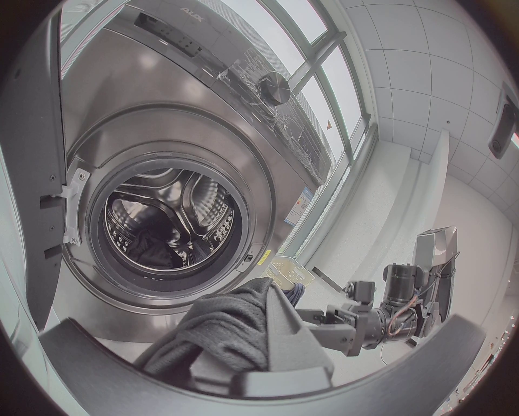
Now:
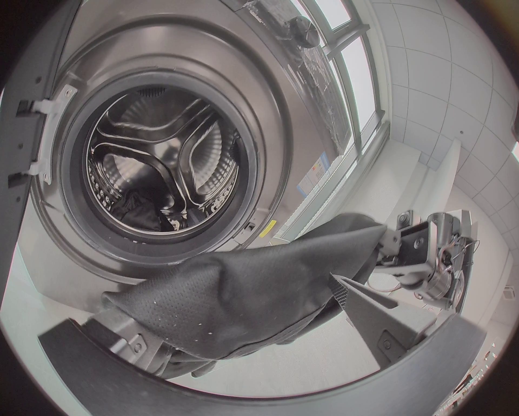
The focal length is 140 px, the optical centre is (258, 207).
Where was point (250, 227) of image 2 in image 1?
[249, 258]
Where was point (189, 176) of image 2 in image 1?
[191, 213]
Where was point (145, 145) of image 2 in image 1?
[149, 191]
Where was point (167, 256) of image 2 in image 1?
[182, 289]
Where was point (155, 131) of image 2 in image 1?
[157, 178]
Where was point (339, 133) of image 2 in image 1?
[318, 169]
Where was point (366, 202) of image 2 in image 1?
[364, 207]
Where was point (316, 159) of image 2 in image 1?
[298, 195]
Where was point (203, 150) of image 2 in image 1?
[201, 188]
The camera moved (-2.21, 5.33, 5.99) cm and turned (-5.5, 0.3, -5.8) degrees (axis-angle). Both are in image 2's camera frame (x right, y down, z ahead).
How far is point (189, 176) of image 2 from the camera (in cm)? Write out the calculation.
Match in image 1: (191, 213)
Lens distortion: too large to triangulate
Depth by eye ≈ 45.2 cm
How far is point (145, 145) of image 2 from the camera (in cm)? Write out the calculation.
Match in image 1: (149, 191)
Lens distortion: too large to triangulate
Depth by eye ≈ 32.2 cm
